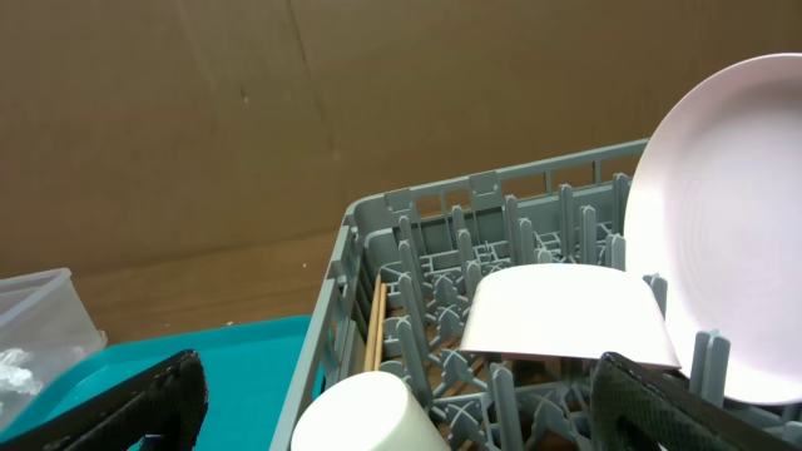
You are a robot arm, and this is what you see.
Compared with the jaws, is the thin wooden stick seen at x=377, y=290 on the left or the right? Left
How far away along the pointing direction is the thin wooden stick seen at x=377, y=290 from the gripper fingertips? 0.280 m
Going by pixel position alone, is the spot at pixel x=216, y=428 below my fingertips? Yes
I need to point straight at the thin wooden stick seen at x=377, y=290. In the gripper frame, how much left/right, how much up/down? 0.022 m to the left, 0.164 m down
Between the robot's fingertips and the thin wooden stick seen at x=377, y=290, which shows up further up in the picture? The thin wooden stick seen at x=377, y=290
